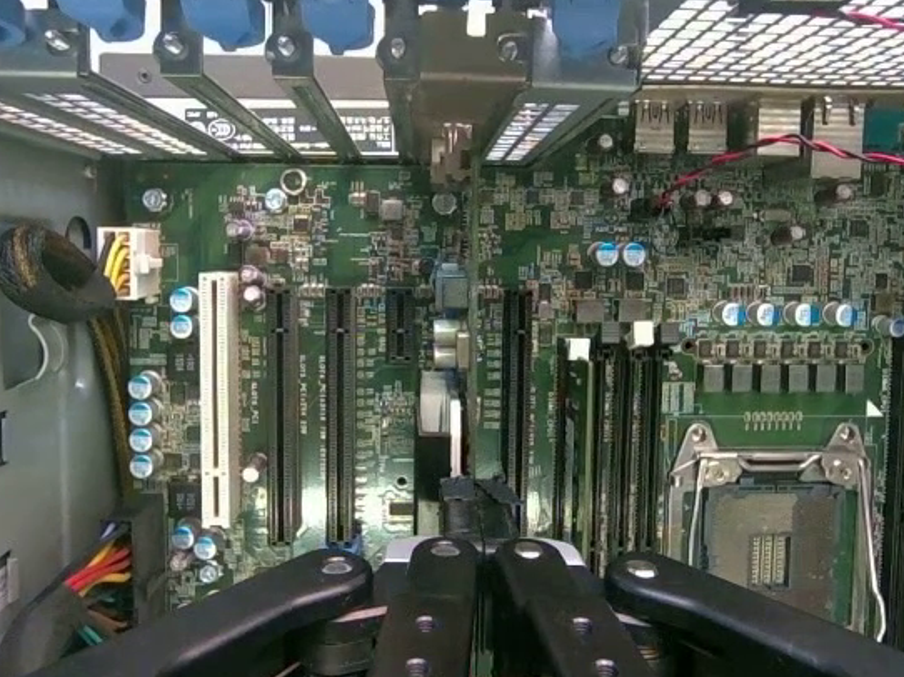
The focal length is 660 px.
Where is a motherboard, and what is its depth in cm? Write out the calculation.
Location: (666, 367)
Endpoints: (133, 351), (890, 383)
Size in the image = √((890 - 133)² + (383 - 351)²) = 758 px
Actual size ≈ 27.2 cm
Depth = focal length × actual size / size in the image = 660 × 27.2 / 758 = 23.7 cm
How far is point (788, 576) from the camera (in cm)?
24.0
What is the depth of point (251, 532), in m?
0.231
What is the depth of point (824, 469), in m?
0.238
